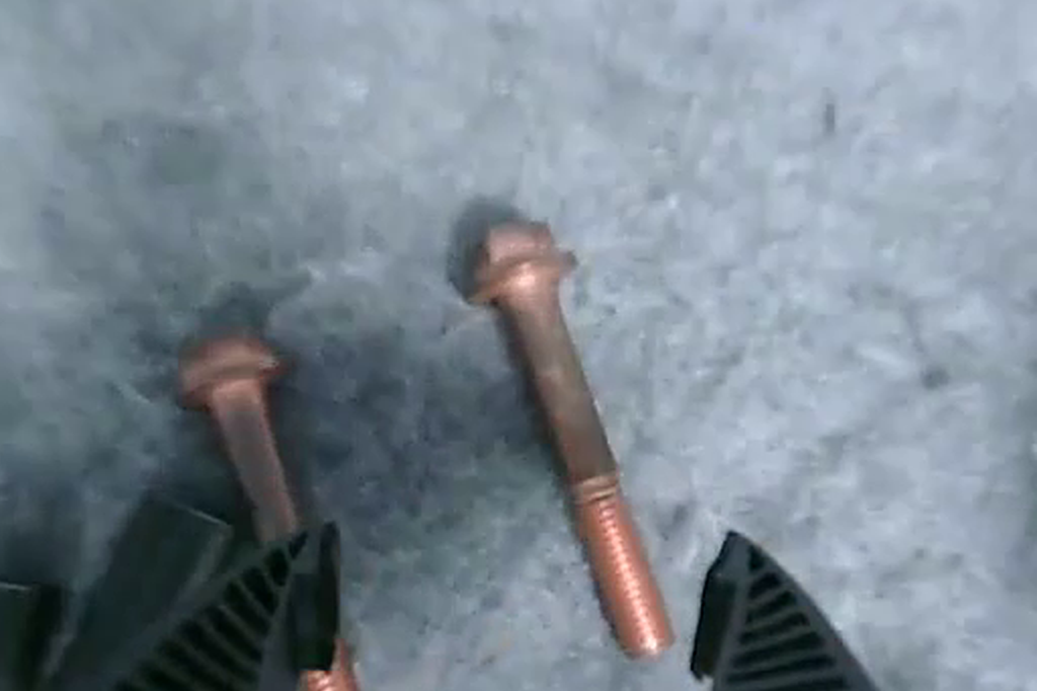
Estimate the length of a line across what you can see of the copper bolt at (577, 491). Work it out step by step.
Physical span ~ 7.2 cm
Opposite edges: (508, 224), (617, 642)
Span in the image = sqrt((617 - 508)**2 + (642 - 224)**2) = 432 px
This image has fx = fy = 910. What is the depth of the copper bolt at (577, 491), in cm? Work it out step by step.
Depth = focal length * physical span / span in the image = 910 * 7.2 / 432 = 15.2 cm
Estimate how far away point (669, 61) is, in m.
0.180
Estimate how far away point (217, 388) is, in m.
0.150
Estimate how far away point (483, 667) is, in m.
0.151
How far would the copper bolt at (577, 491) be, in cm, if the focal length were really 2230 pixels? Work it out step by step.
Depth = focal length * physical span / span in the image = 2230 * 7.2 / 432 = 37.2 cm
